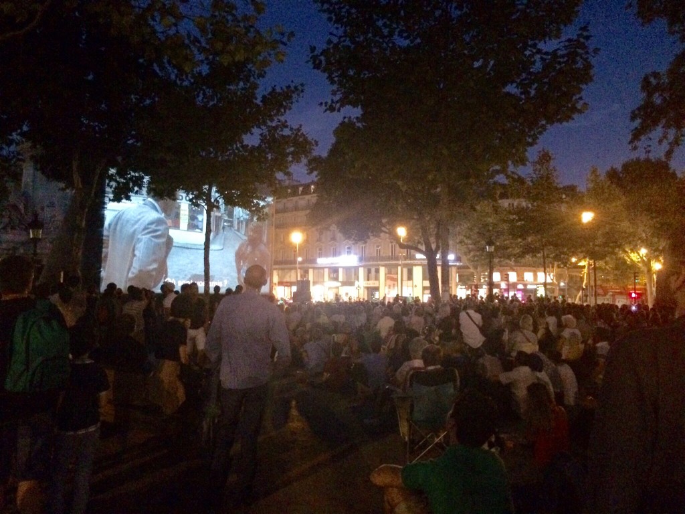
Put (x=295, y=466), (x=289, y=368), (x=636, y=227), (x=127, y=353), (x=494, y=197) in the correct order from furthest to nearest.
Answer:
1. (x=636, y=227)
2. (x=494, y=197)
3. (x=289, y=368)
4. (x=127, y=353)
5. (x=295, y=466)

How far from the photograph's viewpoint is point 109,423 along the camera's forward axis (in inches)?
273

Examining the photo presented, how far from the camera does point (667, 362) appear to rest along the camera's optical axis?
59.9 inches

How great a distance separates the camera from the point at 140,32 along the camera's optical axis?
7867mm

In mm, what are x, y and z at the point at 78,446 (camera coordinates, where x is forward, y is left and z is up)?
(3836, 1881, -1347)

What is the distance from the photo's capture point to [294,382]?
11.6m

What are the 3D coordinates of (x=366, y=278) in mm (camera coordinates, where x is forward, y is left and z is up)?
(64625, -2852, -2531)

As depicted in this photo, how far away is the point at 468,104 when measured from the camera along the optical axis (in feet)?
46.9

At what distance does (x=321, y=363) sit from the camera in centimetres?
1141

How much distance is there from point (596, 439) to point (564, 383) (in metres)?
6.99

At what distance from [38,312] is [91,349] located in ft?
1.91

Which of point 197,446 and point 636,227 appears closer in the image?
point 197,446

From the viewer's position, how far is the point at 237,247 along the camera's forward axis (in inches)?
1329

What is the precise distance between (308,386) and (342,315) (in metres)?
5.51

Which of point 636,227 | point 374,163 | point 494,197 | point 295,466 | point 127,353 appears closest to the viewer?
point 295,466

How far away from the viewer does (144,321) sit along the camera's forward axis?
10008mm

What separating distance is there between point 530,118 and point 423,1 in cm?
431

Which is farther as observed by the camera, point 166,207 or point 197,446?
point 166,207

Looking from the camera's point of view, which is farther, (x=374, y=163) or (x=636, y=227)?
(x=636, y=227)

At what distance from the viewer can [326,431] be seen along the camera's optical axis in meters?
7.60

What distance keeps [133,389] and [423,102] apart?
10.8 metres

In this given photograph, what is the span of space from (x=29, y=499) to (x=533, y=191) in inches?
1014

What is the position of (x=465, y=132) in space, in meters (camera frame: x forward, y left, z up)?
(14.70, -3.35, 3.41)
